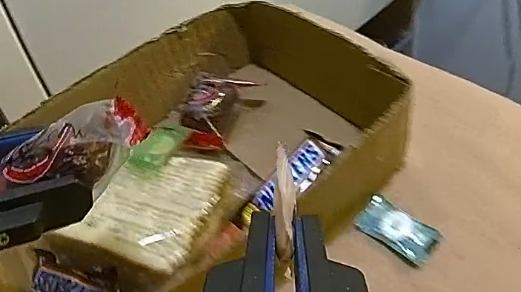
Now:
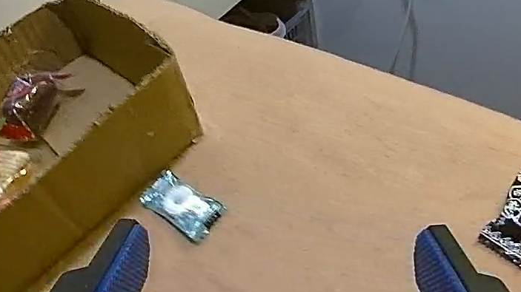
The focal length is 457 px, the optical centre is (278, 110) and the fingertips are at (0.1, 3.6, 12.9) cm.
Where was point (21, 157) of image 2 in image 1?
[222, 169]
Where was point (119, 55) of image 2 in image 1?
[312, 70]
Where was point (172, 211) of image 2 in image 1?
[390, 235]
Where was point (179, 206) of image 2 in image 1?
[397, 231]
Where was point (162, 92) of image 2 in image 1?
[400, 119]
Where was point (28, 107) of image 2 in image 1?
[216, 114]
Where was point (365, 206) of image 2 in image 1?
out of view
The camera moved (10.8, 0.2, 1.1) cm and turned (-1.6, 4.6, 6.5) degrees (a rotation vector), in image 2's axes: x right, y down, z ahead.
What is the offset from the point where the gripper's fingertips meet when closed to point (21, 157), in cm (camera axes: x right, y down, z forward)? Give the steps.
Same point in image 1: (222, 169)
Lens distortion: too large to triangulate
Depth ≈ 24.8 cm
Right of the camera ≈ -15.8 cm
Down from the camera ≈ 3.0 cm
Offset = (right, down, depth) - fingertips = (-15.8, 3.0, 24.8) - (0.1, 3.6, 12.9) = (-15.9, -0.6, 11.9) cm
Is that point where the fingertips would close? no
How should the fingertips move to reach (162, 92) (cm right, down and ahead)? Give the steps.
Same point in image 1: (400, 119)
Lens distortion: small
With the camera's turn undone = (400, 119) rotated by (1.6, -4.6, -6.5) degrees = (361, 95)
Shift in x = 361 - 162 = 199 px
Pixels from centre = 361 - 278 = 83 px
Depth = (focal length * move right - pixels from centre * move ahead) / shift = (457 * 10.8 - 83 * 1.1) / 199 = (4935.6 - 91.3) / 199 = 4844.3 / 199 = 24.3 cm
Right of the camera = (x - centre x) * depth / focal length = (162 - 278) * 24.3 / 457 = -6.2 cm
Down from the camera = (y - centre y) * depth / focal length = (92 - 110) * 24.3 / 457 = -1.0 cm
Offset = (right, down, depth) - fingertips = (-6.2, -1.0, 24.3) - (0.1, 3.6, 12.9) = (-6.3, -4.6, 11.4) cm
Is that point where the fingertips would close? no
